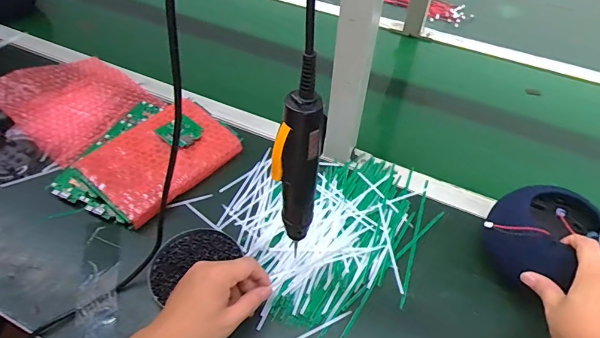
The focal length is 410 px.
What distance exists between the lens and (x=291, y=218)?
1.386ft

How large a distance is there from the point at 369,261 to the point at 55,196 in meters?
0.467

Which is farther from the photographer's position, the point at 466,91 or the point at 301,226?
the point at 466,91

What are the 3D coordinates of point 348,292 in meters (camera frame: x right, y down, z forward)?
(0.060, 0.152, 0.504)

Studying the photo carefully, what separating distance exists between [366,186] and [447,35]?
507 mm

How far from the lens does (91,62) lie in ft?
2.791

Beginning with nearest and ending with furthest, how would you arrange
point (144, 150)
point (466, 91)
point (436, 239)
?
point (436, 239), point (144, 150), point (466, 91)

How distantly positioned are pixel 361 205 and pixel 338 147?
10.2 cm

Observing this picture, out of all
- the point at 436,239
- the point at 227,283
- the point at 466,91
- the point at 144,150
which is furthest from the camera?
the point at 466,91

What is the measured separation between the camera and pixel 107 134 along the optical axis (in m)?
0.677

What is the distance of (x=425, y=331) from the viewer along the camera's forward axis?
0.490 metres

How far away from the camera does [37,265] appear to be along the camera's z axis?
55.8 cm

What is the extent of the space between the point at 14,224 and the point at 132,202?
0.176 metres

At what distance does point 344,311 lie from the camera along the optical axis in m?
0.490

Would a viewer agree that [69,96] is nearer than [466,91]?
Yes

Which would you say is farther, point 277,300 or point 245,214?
point 245,214

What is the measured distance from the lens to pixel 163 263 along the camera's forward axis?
20.22 inches

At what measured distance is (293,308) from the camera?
0.486m

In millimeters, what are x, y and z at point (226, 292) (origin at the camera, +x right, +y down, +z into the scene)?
(-77, 129, 426)

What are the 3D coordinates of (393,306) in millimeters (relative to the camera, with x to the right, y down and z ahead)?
(114, 168, 497)

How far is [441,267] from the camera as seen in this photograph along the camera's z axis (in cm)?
53.9

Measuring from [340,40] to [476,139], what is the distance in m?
0.715

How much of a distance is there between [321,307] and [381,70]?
2.260 ft
